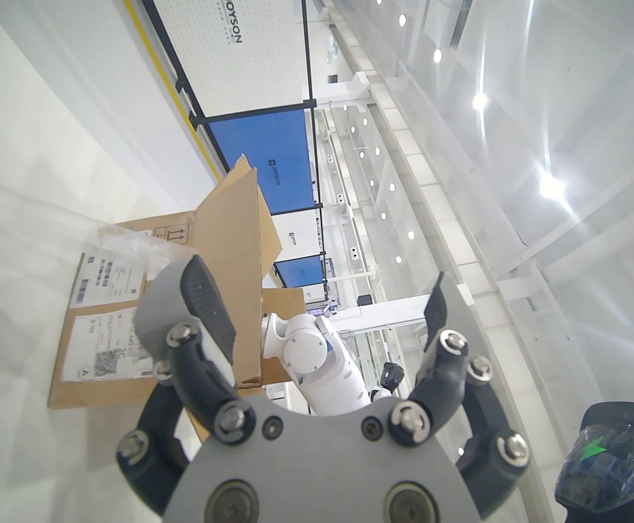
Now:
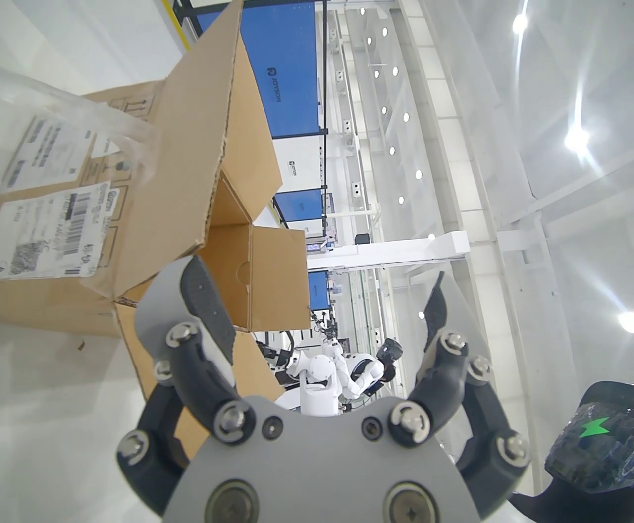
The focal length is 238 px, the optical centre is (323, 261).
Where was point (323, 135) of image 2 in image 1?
[318, 209]
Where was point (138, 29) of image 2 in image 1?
[162, 136]
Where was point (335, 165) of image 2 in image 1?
[331, 232]
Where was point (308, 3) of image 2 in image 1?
[299, 110]
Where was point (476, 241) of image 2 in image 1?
[478, 293]
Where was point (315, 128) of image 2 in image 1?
[310, 203]
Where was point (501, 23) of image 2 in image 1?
[463, 103]
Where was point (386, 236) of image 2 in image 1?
[388, 295]
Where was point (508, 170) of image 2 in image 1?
[494, 223]
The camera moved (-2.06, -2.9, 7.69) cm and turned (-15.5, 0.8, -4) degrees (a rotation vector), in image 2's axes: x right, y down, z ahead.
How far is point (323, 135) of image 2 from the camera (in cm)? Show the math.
Same point in image 1: (318, 209)
Lens distortion: small
Without the rotation = (318, 209) rotated by (15.5, -0.8, 4) degrees = (320, 135)
Parallax in x = 320 - 323 = -3 px, too small to triangulate
Depth by eye ≈ 309.3 cm
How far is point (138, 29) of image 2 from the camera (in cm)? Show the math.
Same point in image 1: (162, 136)
Lens distortion: too large to triangulate
Depth by eye ≈ 121.3 cm
